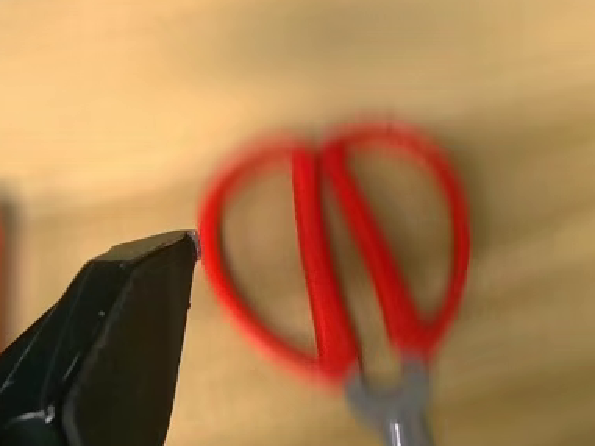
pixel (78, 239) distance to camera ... 210 millimeters
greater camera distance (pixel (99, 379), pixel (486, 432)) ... pixel (486, 432)
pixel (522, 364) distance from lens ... 190 millimeters
